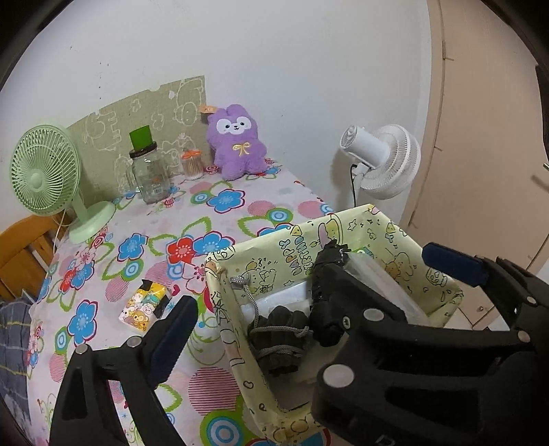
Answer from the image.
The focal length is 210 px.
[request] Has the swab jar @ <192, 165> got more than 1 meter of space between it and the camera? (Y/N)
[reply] N
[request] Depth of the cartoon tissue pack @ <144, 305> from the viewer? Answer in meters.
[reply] 0.218 meters
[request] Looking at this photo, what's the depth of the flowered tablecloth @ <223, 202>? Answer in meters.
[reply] 0.423 meters
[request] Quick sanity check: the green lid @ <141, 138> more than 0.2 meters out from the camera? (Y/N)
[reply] Y
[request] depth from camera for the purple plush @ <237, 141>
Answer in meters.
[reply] 0.466 meters
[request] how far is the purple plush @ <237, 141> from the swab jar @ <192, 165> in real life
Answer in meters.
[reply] 0.134 meters
